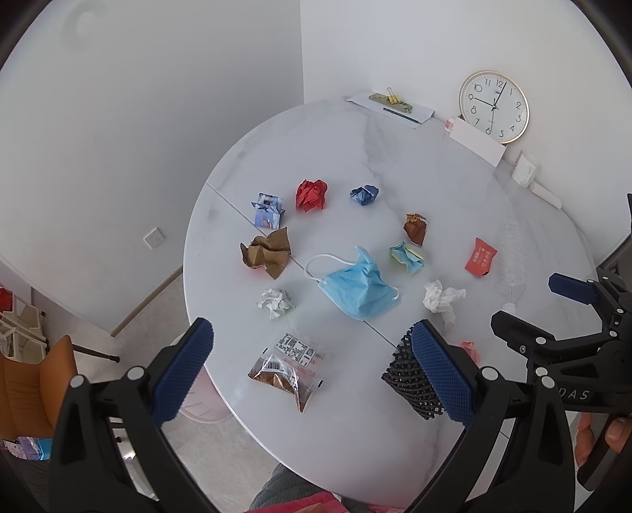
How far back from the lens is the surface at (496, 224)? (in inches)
about 18.0in
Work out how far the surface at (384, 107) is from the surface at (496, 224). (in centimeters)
about 57.3cm
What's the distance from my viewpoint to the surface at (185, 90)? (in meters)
about 0.687m
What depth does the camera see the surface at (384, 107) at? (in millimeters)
about 740mm
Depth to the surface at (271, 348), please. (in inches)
about 13.6in
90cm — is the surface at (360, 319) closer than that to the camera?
yes
